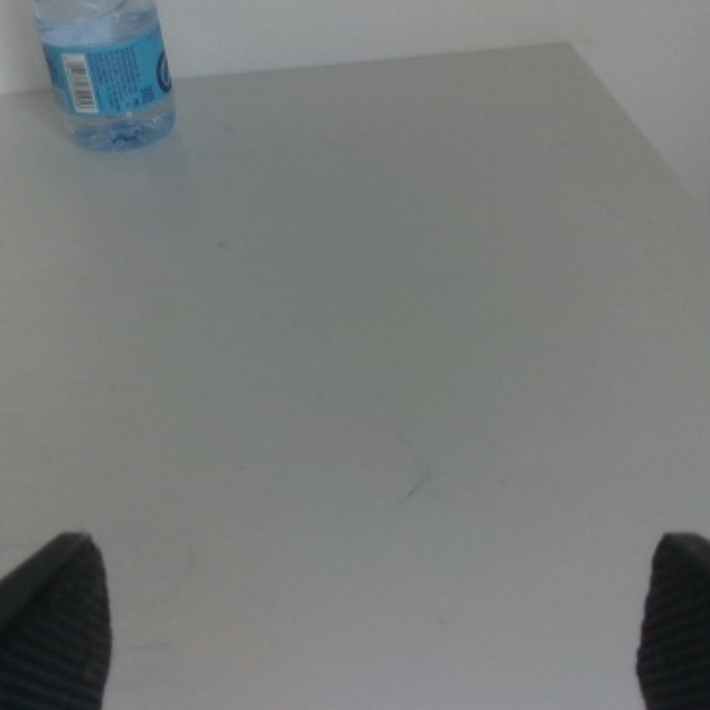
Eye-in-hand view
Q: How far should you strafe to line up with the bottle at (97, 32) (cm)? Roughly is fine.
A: left by 13
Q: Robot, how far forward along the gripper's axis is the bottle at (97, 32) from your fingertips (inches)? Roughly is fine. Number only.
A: 16
